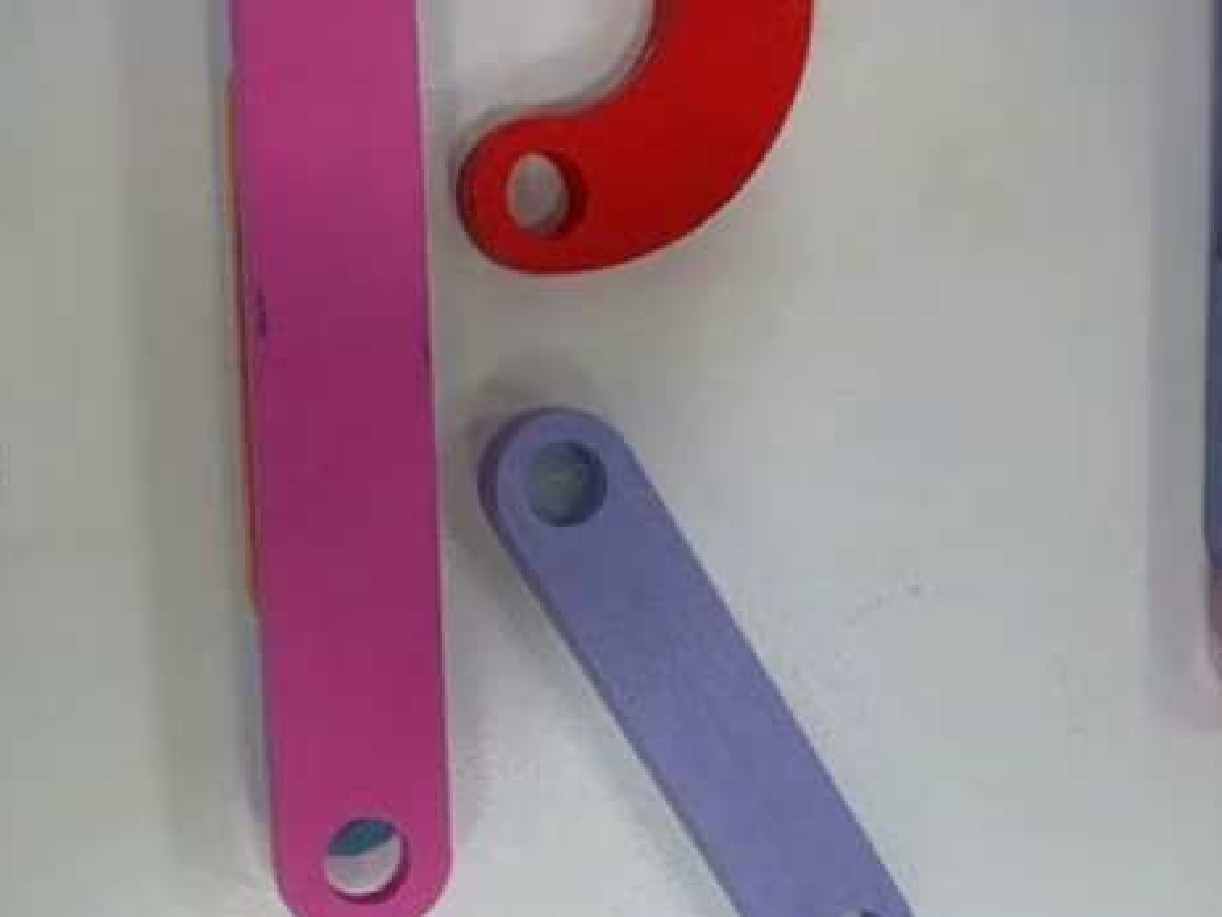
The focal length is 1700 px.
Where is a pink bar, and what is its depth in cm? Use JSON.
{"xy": [335, 304], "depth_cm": 18.3}
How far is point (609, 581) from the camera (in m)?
0.200
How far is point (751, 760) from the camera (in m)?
0.206
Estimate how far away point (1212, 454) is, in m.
0.236
